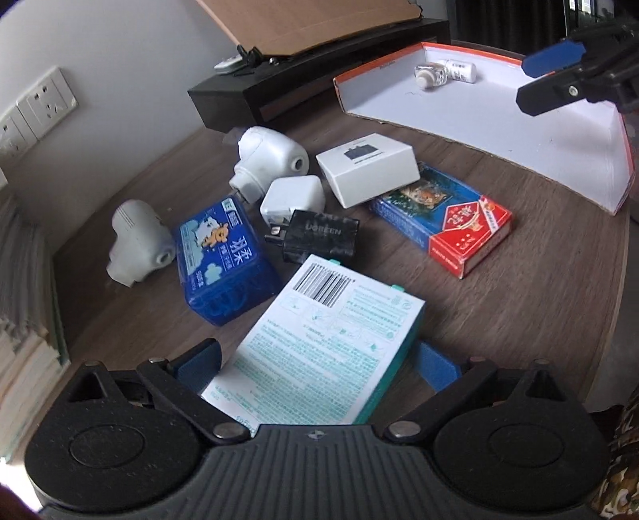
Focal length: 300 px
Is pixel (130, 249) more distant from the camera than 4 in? yes
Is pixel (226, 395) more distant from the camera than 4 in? yes
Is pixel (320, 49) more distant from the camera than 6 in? yes
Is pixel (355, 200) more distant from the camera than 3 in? yes
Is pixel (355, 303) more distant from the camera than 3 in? yes
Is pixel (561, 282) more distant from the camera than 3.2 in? yes
